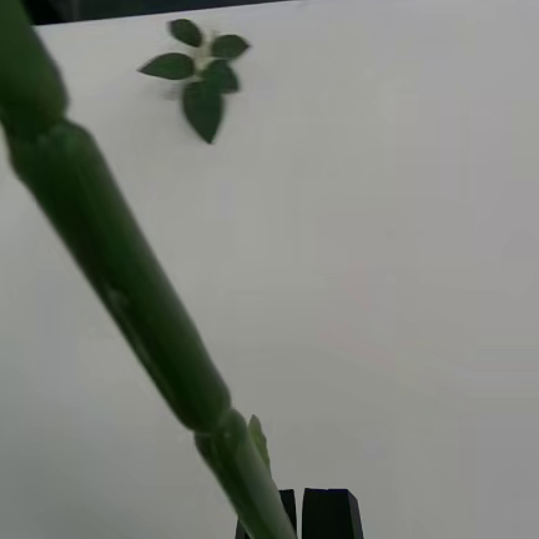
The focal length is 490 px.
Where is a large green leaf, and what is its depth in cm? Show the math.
Pixel: (205, 107)
Endpoints: (185, 112), (221, 112)
Apparent size = 221 - 185 = 36 px
Real size: about 3.7 cm
Depth = focal length * real size / apparent size = 490 * 3.7 / 36 = 50.4 cm
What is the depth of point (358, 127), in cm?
42.4
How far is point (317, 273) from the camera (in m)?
0.397
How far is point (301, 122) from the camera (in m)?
0.450
